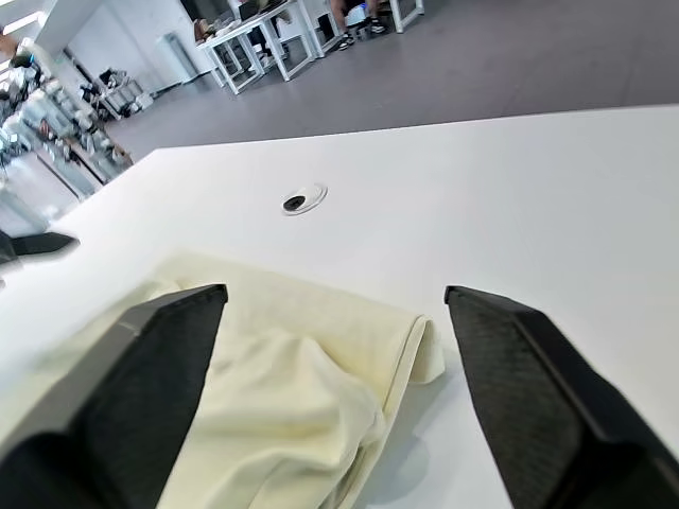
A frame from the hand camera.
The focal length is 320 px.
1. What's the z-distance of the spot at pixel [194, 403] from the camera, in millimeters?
The camera is 80mm from the spot at pixel [194, 403].
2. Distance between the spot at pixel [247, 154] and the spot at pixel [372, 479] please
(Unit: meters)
Roughly 0.517m in a straight line.
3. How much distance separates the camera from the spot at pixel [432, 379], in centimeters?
It's 16.5cm away.
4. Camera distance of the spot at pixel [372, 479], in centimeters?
14.5cm.
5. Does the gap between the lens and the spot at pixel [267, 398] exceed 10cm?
Yep
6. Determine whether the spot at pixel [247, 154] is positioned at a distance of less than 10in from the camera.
Nope
